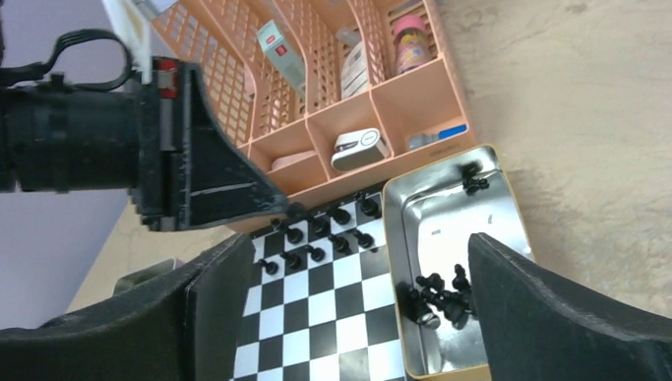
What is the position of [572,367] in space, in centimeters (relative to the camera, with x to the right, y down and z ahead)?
(4.1, 3.1, 7.1)

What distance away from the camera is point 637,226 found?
1.070ft

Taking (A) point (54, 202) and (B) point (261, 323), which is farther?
(A) point (54, 202)

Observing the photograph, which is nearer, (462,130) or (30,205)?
(462,130)

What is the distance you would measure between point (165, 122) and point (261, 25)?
18.39 inches

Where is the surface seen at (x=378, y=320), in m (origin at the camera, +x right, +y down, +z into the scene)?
(0.039, 0.120, 0.390)

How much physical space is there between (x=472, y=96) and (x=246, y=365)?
384 millimetres

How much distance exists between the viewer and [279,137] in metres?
0.504

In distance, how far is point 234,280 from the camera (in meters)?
0.128

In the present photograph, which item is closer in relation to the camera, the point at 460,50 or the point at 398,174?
the point at 398,174

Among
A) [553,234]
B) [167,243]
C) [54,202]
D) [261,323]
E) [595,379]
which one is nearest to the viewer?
[595,379]

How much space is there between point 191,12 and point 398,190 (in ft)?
1.402

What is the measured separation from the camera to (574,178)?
373 mm

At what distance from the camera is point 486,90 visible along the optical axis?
0.480 metres

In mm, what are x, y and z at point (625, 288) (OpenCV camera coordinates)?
(222, 75, 309)

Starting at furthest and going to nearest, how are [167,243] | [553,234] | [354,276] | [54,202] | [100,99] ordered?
1. [54,202]
2. [167,243]
3. [354,276]
4. [553,234]
5. [100,99]

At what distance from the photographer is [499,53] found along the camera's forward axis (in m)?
0.497

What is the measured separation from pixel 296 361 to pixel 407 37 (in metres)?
0.393

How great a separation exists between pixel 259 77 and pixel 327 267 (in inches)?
14.37

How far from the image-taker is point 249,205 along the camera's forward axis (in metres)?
0.295

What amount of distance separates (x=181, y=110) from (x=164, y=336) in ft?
0.585

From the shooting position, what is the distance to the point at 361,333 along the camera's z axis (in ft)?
1.286

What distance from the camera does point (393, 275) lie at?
386 mm
